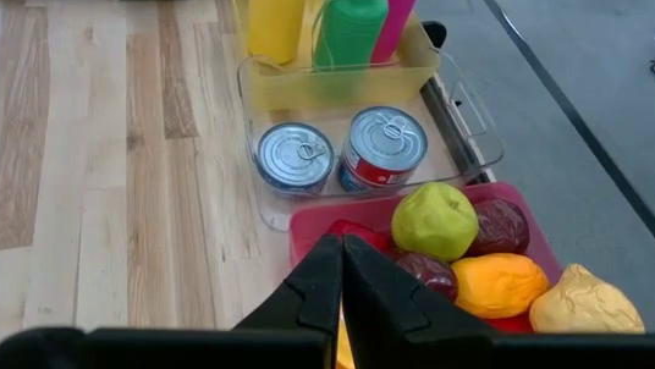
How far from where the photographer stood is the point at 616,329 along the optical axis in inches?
12.35

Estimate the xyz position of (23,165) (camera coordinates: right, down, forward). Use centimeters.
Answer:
(-32.9, -2.0, 40.7)

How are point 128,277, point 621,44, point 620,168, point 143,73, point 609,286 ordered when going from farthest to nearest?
1. point 621,44
2. point 620,168
3. point 143,73
4. point 128,277
5. point 609,286

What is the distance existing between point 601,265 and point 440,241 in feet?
5.041

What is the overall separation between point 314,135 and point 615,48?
8.593 ft

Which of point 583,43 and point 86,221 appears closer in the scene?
point 86,221

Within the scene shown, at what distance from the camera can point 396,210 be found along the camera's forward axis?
381 millimetres

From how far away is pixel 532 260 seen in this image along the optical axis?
0.405 m

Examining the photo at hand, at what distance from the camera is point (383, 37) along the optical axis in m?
0.545

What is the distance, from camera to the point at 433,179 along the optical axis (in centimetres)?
50.9

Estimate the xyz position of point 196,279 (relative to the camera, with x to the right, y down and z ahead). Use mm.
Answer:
(-130, 94, 386)

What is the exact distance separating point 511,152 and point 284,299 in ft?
6.190

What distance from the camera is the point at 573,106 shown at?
2012 mm

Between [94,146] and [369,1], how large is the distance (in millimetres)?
349

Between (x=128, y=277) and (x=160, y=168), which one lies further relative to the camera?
(x=160, y=168)

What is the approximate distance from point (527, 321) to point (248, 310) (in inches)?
10.11

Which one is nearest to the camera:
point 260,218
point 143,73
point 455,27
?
point 260,218

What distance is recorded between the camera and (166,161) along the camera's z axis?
0.447m

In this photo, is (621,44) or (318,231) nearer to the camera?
(318,231)

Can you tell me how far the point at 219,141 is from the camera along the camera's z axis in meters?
0.476

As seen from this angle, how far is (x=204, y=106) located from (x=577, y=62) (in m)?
2.344

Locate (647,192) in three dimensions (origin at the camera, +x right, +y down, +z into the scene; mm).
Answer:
(1373, 34, 1798)

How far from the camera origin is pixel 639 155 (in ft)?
6.280
